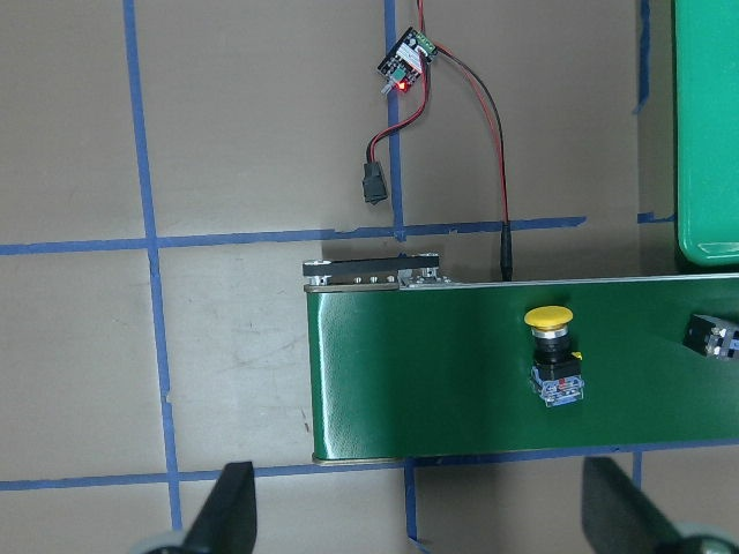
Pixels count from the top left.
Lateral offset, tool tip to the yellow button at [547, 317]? Right by 5 in.
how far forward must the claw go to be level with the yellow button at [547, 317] Roughly 12 in.
